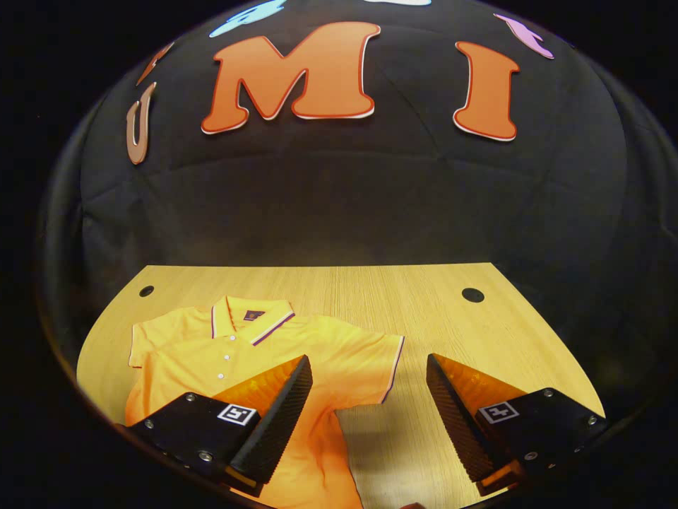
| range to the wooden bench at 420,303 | 419 mm |
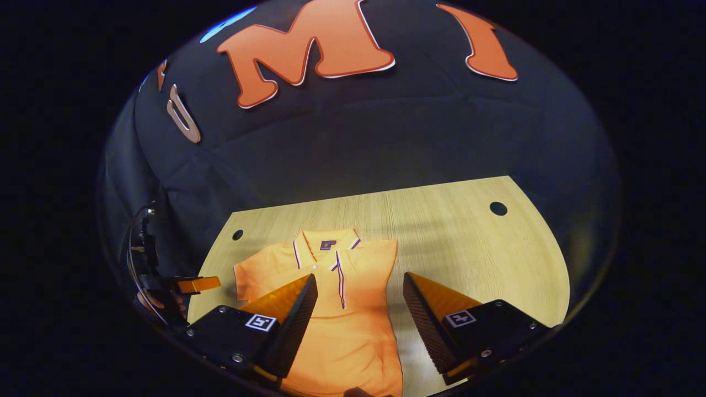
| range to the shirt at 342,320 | 261 mm |
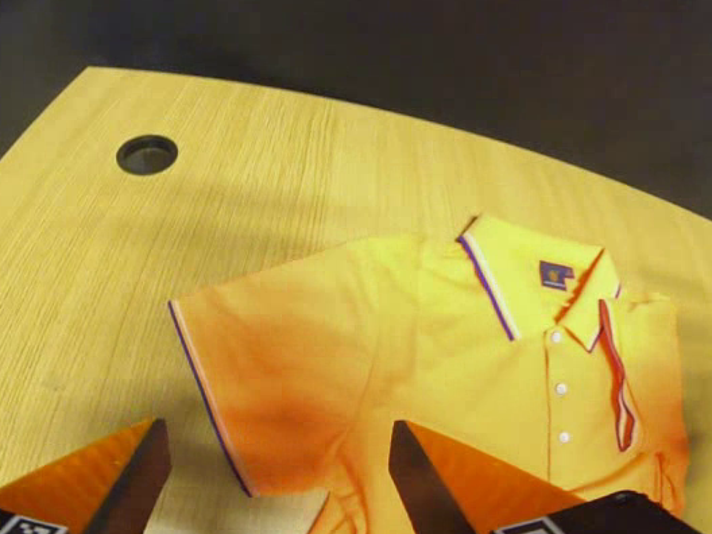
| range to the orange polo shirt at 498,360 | 304 mm |
